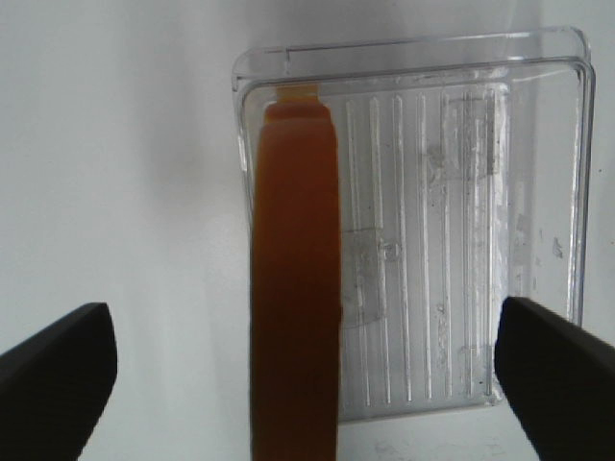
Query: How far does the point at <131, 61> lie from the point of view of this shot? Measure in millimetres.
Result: 212 mm
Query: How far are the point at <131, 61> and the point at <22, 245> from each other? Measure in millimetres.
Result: 100 mm
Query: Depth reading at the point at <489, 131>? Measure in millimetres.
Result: 230 mm
